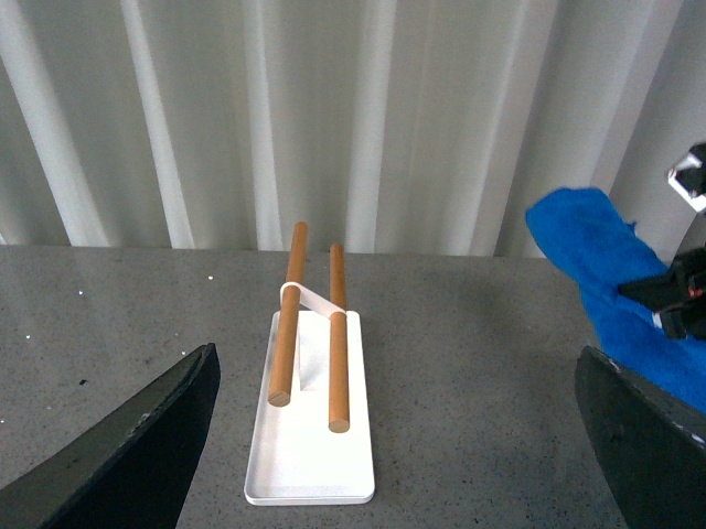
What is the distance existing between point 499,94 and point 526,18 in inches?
3.56

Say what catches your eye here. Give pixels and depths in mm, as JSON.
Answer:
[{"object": "pale ribbed wall", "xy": [332, 110], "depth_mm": 619}, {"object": "towel", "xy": [618, 287], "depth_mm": 313}, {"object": "desktop", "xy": [474, 386], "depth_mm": 477}]

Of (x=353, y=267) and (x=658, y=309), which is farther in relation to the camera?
(x=353, y=267)

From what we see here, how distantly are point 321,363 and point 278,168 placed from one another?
0.942ft

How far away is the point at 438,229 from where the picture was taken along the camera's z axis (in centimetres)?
74.0

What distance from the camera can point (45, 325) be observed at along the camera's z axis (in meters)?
0.53

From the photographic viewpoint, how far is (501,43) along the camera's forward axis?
55.1 centimetres

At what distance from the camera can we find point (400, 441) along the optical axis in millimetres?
410

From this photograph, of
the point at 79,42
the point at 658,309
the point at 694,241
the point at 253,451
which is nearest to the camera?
the point at 658,309

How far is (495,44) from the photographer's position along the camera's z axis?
1.826ft

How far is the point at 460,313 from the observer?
590 mm

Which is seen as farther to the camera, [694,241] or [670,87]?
[694,241]

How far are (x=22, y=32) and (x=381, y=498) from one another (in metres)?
0.65

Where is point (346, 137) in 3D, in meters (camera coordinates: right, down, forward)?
(-0.008, -0.193, 0.632)

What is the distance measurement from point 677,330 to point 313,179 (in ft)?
1.66

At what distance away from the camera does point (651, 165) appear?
0.68 metres

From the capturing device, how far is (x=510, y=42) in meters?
0.54

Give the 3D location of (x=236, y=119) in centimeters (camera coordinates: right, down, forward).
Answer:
(-16.7, -21.9, 63.2)
